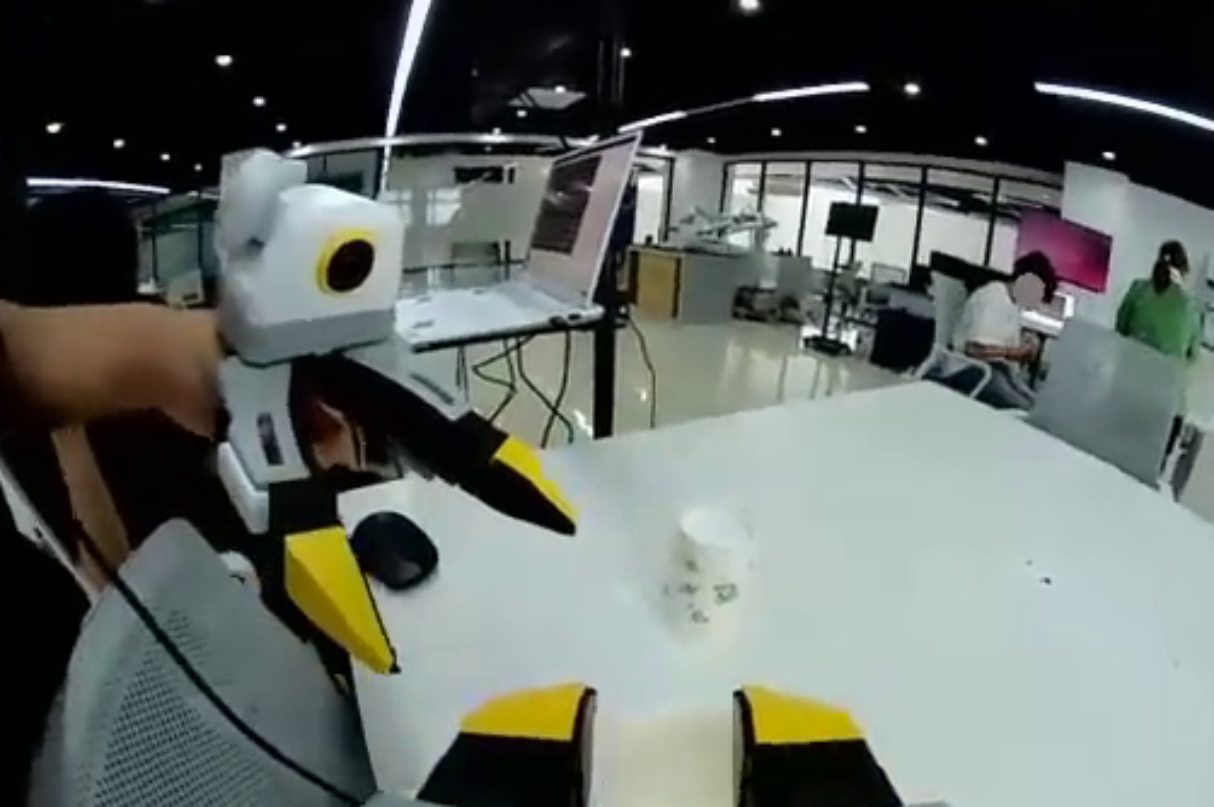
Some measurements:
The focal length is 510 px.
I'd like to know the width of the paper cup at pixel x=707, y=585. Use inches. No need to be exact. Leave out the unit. 2
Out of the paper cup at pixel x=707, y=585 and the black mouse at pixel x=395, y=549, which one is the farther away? black mouse
